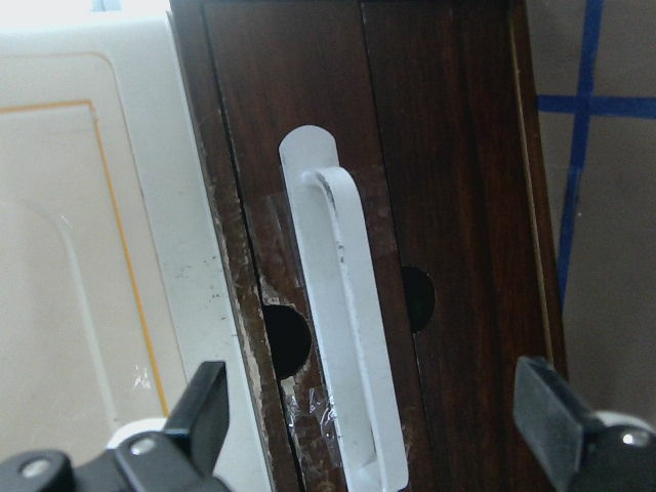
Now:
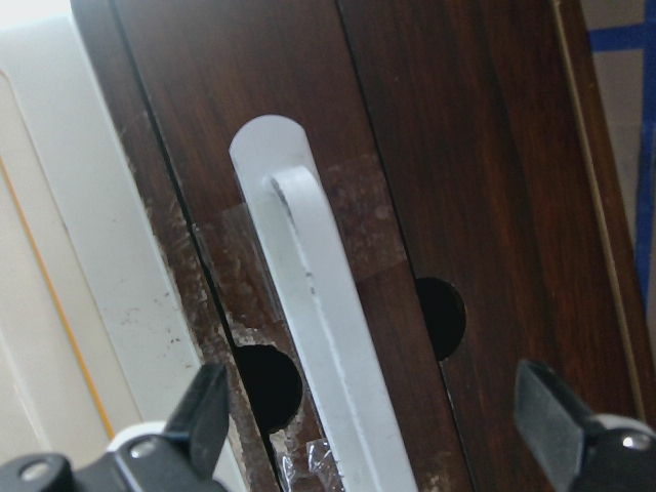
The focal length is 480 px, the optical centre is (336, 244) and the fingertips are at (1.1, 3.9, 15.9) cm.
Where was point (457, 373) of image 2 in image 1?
[425, 344]
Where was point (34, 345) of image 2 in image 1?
[104, 290]
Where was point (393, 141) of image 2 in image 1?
[395, 158]
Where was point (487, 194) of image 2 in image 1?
[458, 207]
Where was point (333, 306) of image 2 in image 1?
[356, 273]
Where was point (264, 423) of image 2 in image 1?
[279, 369]
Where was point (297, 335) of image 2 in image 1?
[313, 300]
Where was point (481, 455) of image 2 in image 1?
[437, 412]
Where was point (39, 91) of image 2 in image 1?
[136, 80]
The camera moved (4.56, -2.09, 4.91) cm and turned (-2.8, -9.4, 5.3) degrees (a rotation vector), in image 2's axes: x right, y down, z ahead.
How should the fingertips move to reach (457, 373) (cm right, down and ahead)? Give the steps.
In image 1: (425, 344)
Lens distortion: small
Without the rotation = (425, 344) rotated by (2.8, 9.4, -5.3) degrees = (517, 311)
Parallax in y = 311 - 373 = -62 px
Pixels from centre = 311 - 244 = 67 px
Depth = (focal length * move down - pixels from centre * move ahead) / parallax = (480 * (-2.09) - 67 * 4.91) / (-62) = (-1003.2 - 328.97) / (-62) = -1332.17 / (-62) = 21.5 cm
Right of the camera = (x - centre x) * depth / focal length = (457 - 336) * 21.5 / 480 = 5.4 cm
Down from the camera = (y - centre y) * depth / focal length = (373 - 244) * 21.5 / 480 = 5.8 cm
Offset = (right, down, depth) - fingertips = (5.4, 5.8, 21.5) - (1.1, 3.9, 15.9) = (4.3, 1.9, 5.6) cm
Between the fingers? no
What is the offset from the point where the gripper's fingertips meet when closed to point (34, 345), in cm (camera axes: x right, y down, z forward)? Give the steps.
In image 1: (104, 290)
Lens distortion: small
Without the rotation = (104, 290) rotated by (2.8, 9.4, -5.3) degrees = (199, 281)
Parallax in x = 199 - 34 = 165 px
Pixels from centre = 199 - 336 = -137 px
Depth = (focal length * move right - pixels from centre * move ahead) / parallax = (480 * 4.56 - (-137) * 4.91) / 165 = (2188.8 - (-672.67)) / 165 = 2861.47 / 165 = 17.3 cm
Right of the camera = (x - centre x) * depth / focal length = (34 - 336) * 17.3 / 480 = -10.9 cm
Down from the camera = (y - centre y) * depth / focal length = (345 - 244) * 17.3 / 480 = 3.6 cm
Offset = (right, down, depth) - fingertips = (-10.9, 3.6, 17.3) - (1.1, 3.9, 15.9) = (-12.0, -0.3, 1.4) cm
Between the fingers? no
